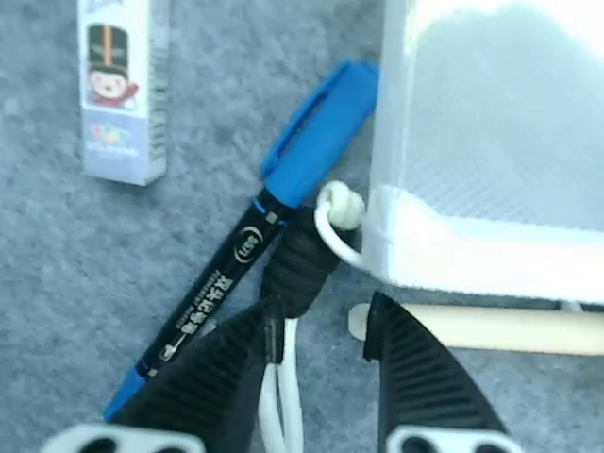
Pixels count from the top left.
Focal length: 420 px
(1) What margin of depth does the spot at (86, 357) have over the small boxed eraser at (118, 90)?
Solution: roughly 4.3 centimeters
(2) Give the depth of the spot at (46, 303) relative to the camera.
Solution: roughly 13.8 centimeters
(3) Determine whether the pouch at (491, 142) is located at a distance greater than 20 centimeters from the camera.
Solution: no
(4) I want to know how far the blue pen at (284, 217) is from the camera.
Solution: roughly 11.5 centimeters
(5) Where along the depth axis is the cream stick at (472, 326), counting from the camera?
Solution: roughly 12.5 centimeters
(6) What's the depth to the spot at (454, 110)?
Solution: roughly 11.1 centimeters
